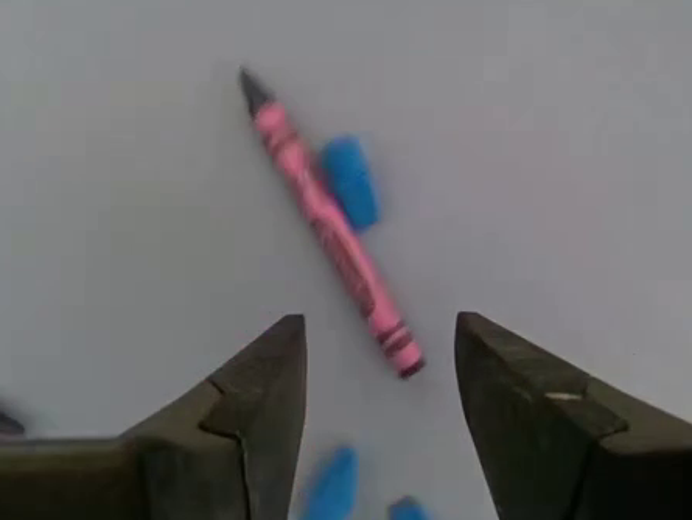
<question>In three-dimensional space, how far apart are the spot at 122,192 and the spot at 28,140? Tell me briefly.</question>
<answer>Looks like 28 millimeters.</answer>
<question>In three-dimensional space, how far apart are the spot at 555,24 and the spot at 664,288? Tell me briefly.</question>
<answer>Looks like 83 millimeters.</answer>
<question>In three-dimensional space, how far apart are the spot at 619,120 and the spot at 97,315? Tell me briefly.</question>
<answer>Looks like 157 millimeters.</answer>
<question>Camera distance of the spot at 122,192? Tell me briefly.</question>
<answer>Somewhere near 136 millimeters.</answer>
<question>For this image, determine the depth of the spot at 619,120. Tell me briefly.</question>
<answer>That's 148 millimeters.</answer>
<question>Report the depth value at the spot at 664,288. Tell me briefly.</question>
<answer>150 millimeters or so.</answer>
